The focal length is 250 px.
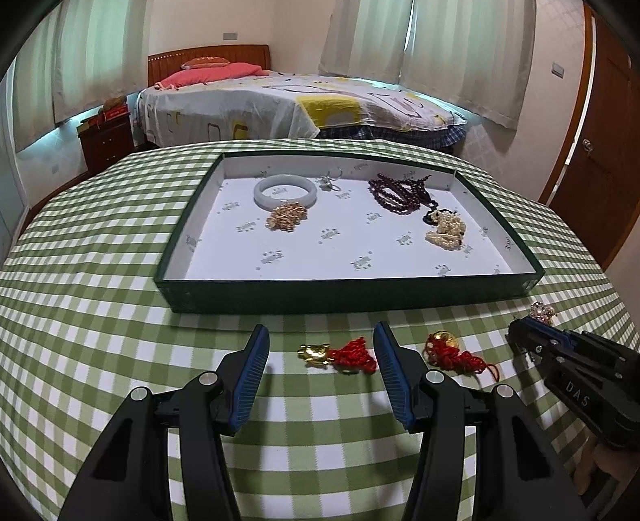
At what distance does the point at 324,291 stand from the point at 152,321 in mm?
123

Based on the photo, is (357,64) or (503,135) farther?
(357,64)

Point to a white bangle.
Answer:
[285,190]

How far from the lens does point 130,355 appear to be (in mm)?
121

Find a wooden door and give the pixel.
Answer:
(603, 157)

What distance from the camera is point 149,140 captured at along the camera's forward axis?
4.424 ft

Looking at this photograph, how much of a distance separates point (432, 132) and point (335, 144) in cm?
87.8

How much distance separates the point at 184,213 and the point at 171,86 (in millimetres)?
1928

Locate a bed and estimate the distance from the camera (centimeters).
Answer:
(302, 105), 48.3 centimeters

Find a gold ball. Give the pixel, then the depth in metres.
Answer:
(452,353), 0.138 metres

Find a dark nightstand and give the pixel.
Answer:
(105, 142)

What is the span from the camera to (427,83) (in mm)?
1269

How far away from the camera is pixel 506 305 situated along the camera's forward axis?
0.184 metres

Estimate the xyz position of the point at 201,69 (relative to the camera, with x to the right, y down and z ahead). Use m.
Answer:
(-0.967, -1.570, 1.409)

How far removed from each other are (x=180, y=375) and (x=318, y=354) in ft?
0.283

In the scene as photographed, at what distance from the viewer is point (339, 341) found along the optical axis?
151mm

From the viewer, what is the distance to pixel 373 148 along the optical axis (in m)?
0.480

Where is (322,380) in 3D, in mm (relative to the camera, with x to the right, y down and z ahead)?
(1, 69, 131)

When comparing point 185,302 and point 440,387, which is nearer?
point 440,387

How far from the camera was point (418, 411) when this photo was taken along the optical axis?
0.062 m

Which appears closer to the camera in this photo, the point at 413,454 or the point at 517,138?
the point at 413,454

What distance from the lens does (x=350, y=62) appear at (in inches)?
60.21

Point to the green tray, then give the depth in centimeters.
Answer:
(359,294), 15.1 centimeters
